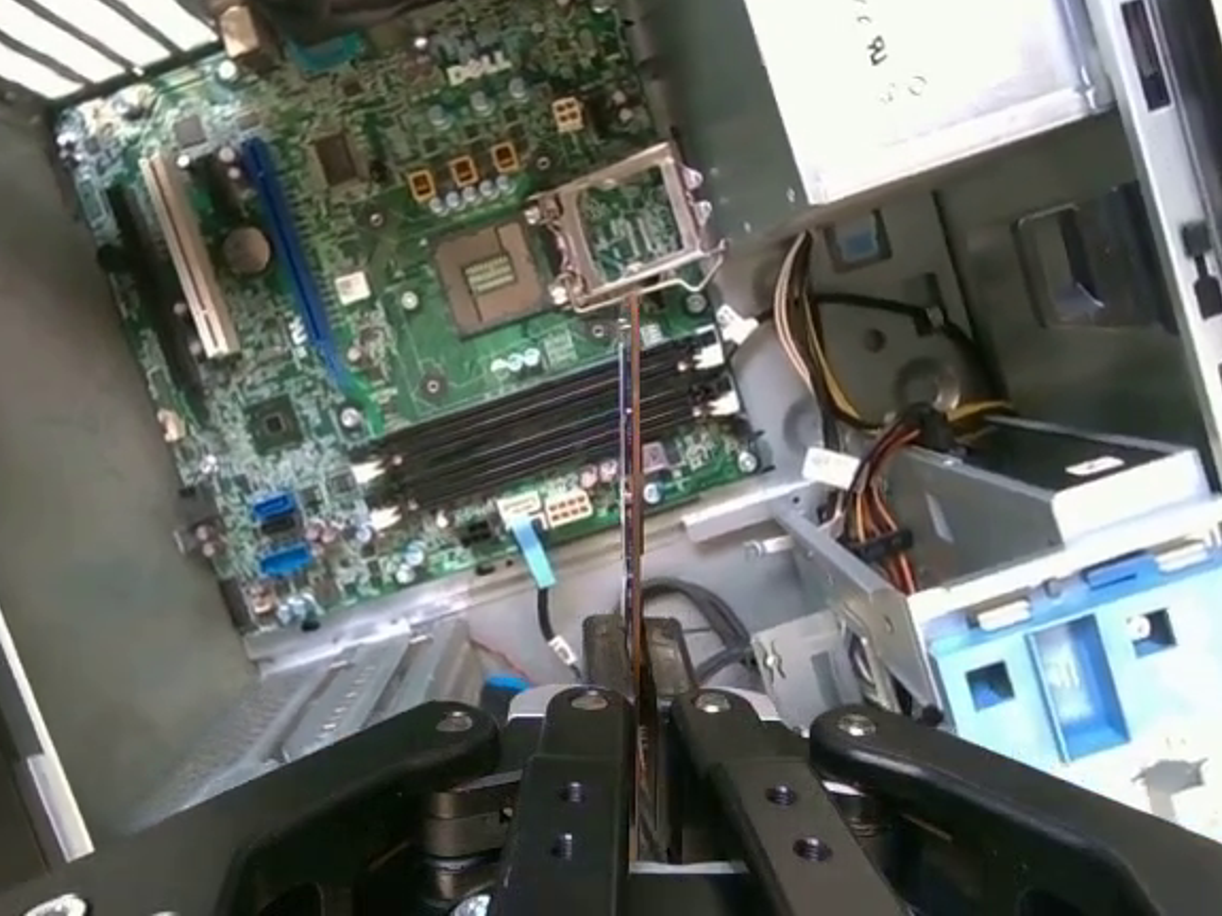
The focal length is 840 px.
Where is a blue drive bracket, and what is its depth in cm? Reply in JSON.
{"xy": [1131, 645], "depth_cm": 21.2}
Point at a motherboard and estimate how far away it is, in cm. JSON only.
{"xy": [381, 383], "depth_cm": 36.3}
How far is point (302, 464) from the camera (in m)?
0.366
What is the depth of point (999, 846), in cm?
8.8
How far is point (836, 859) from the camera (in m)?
0.077
